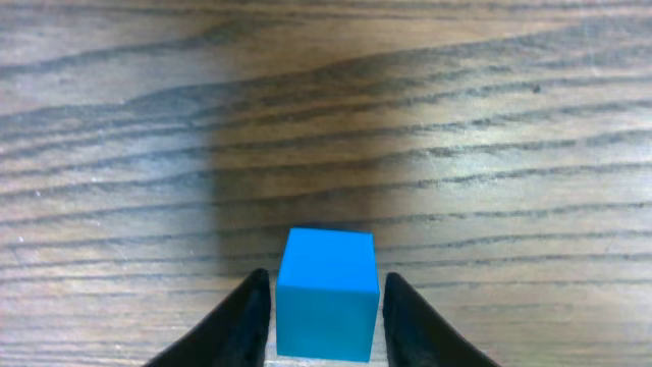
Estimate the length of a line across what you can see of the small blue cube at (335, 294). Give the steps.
Real span: about 2.5 cm
Edges: (276, 290), (378, 298)
Span in pixels = sqrt((378 - 276)^2 + (298 - 290)^2) = 102 px
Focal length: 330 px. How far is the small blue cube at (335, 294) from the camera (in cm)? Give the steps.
Depth = focal length * real span / span in pixels = 330 * 2.5 / 102 = 8.1 cm
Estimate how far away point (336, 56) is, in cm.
8.3
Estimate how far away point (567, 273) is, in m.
0.11
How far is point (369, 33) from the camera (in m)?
0.08
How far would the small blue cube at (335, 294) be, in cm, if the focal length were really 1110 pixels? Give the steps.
Depth = focal length * real span / span in pixels = 1110 * 2.5 / 102 = 27.2 cm
